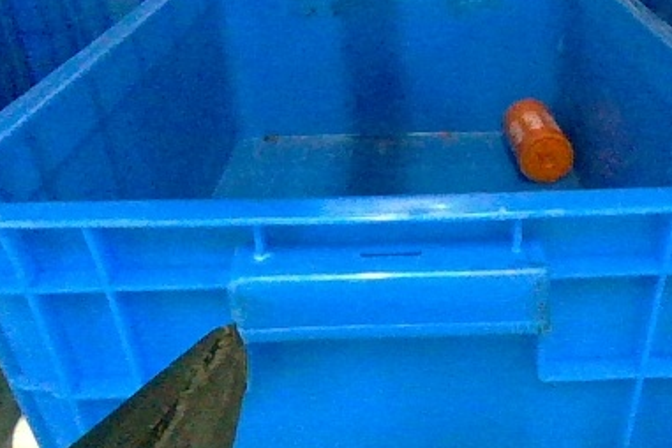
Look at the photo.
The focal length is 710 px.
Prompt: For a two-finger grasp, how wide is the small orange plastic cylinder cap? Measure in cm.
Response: 4.0

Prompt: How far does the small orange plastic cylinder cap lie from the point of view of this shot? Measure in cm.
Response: 55.4

